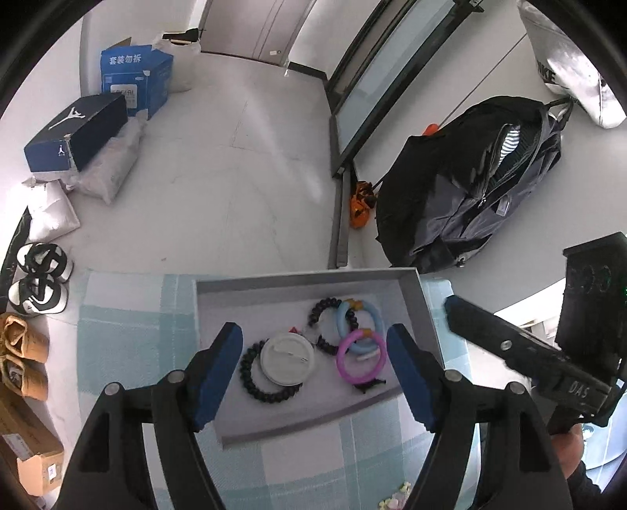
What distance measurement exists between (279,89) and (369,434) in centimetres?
176.0

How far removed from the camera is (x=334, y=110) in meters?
1.20

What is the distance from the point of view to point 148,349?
0.14 metres

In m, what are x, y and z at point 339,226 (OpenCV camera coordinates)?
(0.092, -0.141, 0.829)

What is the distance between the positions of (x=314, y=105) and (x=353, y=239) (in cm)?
106.0

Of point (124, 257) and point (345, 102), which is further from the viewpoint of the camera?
point (345, 102)

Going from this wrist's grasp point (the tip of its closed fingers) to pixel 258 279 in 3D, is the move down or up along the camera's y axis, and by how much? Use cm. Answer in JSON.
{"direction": "up", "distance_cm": 2.8}

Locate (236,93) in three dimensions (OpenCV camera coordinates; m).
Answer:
(-0.445, -1.009, 1.078)

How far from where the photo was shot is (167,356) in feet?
0.48

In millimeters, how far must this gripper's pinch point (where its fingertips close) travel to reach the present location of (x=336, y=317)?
78

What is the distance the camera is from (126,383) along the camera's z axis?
12.3cm

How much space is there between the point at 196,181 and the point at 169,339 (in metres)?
0.73

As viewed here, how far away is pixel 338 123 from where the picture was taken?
112.5 cm

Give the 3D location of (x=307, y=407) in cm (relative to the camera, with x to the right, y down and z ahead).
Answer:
(-0.5, 11.4, 17.2)

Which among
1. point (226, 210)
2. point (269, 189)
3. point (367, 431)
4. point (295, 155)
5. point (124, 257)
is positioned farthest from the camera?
point (295, 155)

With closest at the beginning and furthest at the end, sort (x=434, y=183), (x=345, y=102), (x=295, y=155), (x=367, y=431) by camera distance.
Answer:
(x=367, y=431) < (x=434, y=183) < (x=295, y=155) < (x=345, y=102)

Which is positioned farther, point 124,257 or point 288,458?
point 124,257

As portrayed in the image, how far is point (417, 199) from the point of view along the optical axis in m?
0.41

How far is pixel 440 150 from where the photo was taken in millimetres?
366

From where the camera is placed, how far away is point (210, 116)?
2.957 feet

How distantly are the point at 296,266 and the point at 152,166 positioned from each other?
639 mm

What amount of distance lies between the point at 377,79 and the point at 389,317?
104.7 centimetres

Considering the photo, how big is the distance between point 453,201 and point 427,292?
18.7 cm

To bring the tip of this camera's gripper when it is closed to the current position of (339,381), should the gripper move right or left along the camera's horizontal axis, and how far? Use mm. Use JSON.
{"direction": "right", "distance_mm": 23}

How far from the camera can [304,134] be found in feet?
3.60

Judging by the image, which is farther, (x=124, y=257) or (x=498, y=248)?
(x=124, y=257)

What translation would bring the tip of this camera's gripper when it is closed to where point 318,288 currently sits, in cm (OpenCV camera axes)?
(0.5, -1.9, 5.7)
